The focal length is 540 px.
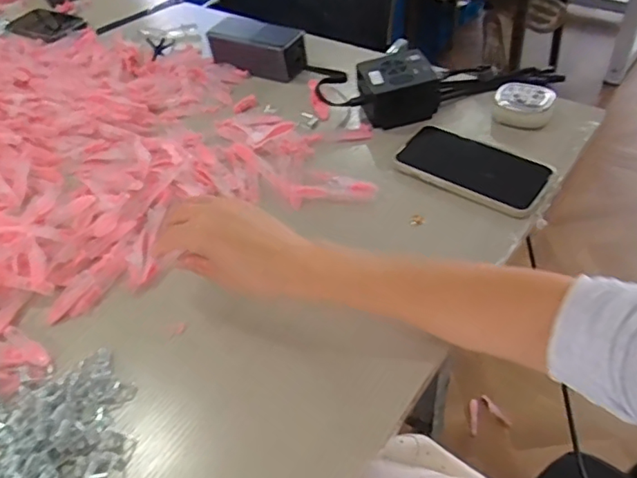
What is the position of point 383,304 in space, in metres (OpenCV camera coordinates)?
(0.048, 0.048, 0.400)

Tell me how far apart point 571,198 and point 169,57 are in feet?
3.976

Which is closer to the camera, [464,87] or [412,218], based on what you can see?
[412,218]

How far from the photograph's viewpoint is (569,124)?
563mm

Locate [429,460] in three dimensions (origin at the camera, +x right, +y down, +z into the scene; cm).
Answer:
(9.5, 19.1, 46.5)

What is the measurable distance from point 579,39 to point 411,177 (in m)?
1.841

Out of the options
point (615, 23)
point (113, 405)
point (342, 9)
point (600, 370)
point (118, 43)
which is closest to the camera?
point (600, 370)

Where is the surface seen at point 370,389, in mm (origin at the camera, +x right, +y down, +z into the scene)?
(41, 117, 420)

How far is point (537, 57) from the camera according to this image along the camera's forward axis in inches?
71.91

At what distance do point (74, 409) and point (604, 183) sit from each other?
62.10 inches

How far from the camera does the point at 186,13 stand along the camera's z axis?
0.825 meters

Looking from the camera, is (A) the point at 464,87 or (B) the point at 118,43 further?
(B) the point at 118,43

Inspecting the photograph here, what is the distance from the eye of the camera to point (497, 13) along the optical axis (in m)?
1.693

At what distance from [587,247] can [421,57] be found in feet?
3.572

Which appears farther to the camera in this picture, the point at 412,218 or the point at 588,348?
the point at 412,218

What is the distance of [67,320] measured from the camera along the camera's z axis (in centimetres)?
47.4

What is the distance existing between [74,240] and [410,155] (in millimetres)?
338

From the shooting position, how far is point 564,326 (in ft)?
1.133

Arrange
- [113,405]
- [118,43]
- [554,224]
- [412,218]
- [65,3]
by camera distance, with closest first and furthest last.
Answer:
[113,405], [412,218], [118,43], [65,3], [554,224]

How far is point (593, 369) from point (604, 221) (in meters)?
1.342

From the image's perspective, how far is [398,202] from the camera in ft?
1.688

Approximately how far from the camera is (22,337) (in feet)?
1.492

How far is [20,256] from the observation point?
0.497 meters
